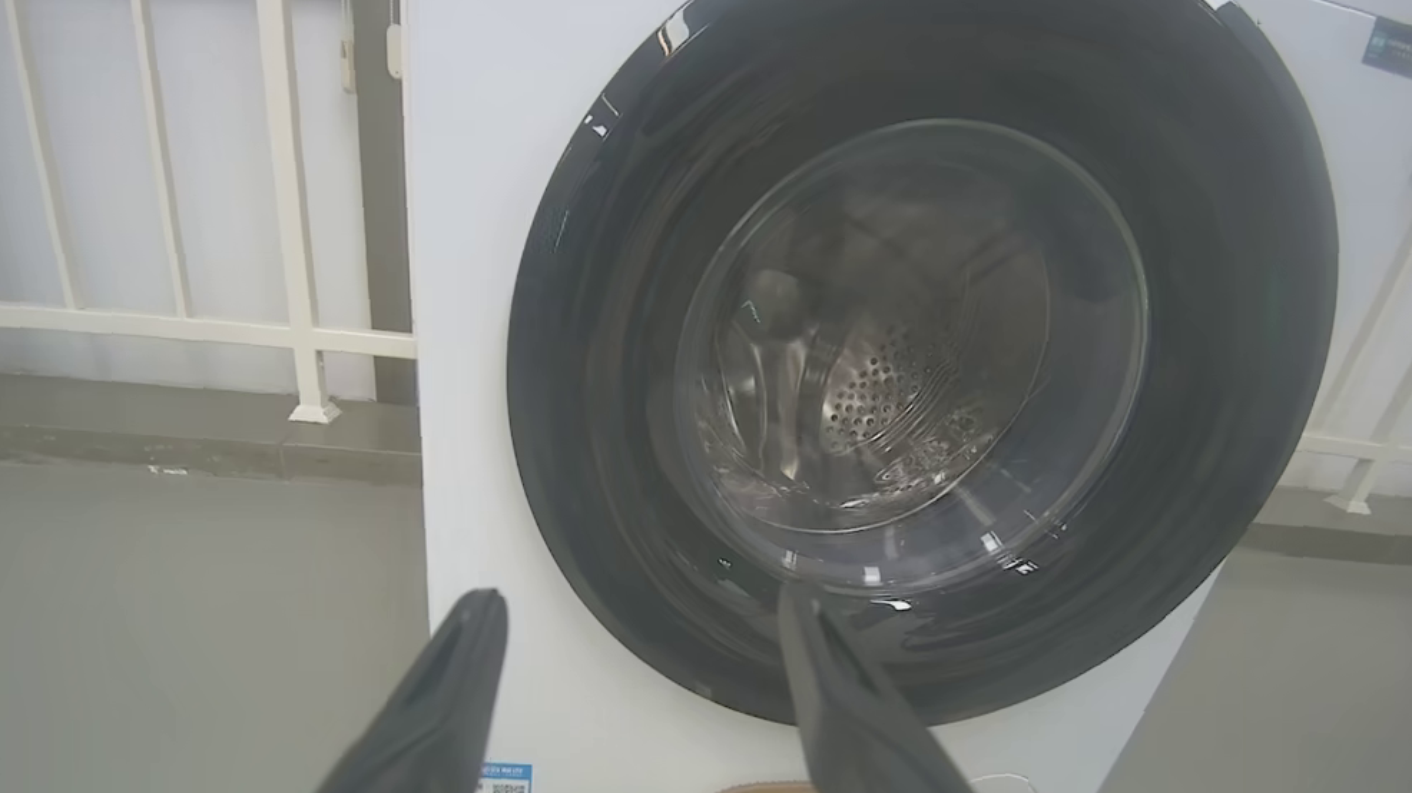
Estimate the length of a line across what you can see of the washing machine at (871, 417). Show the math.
Physical size ~ 51.5 cm
Edges: (423, 417), (1305, 417)
Size in pixels = 1305 - 423 = 882 px
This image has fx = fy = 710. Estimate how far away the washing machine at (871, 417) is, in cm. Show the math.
Distance from the camera = focal length * physical size / size in pixels = 710 * 51.5 / 882 = 41.5 cm
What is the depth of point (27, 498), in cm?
101.0
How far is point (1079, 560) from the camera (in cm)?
45.6
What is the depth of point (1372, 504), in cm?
131.4
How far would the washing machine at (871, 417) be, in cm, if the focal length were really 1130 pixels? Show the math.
Distance from the camera = focal length * physical size / size in pixels = 1130 * 51.5 / 882 = 66.0 cm
